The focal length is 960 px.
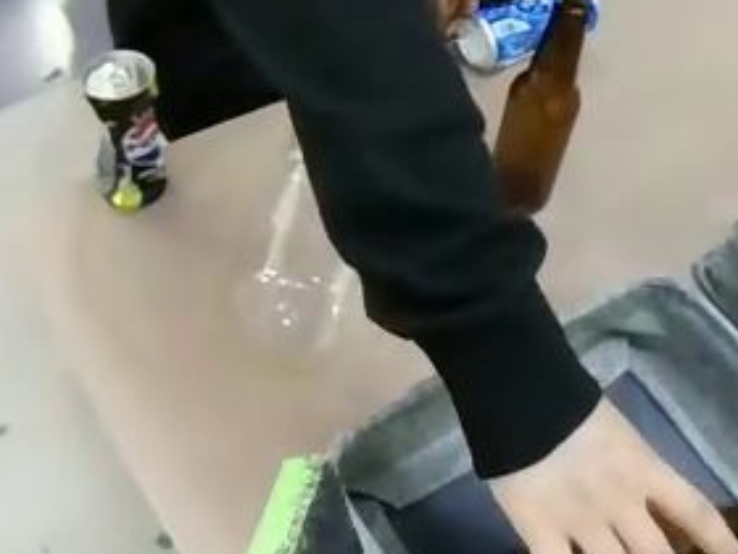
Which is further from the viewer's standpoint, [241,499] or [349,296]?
[349,296]

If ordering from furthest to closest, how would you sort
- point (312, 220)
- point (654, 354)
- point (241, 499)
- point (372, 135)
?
point (312, 220) > point (654, 354) > point (241, 499) > point (372, 135)

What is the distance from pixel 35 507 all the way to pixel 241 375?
918mm

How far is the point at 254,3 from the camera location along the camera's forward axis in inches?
18.20

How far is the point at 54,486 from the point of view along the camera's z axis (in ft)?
4.626

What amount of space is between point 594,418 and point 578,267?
26.2cm

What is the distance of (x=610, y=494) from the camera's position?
44.5 centimetres

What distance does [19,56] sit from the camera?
2.057m

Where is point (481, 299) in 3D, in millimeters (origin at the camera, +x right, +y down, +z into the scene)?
(52, 11, 445)

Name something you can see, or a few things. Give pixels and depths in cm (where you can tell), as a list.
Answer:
- blue can (507, 35)
- dark can (125, 127): 65.0 cm

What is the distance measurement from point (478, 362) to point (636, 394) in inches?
9.26

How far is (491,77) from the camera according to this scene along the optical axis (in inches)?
32.63

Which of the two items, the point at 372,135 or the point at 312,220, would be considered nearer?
the point at 372,135

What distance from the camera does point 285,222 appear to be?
0.704 m

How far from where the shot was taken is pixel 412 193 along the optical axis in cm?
44.0

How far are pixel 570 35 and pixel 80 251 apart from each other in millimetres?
381

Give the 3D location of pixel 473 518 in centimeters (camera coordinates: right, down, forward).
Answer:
(6.1, 15.1, 58.2)

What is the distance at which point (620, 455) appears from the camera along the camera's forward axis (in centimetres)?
45.6
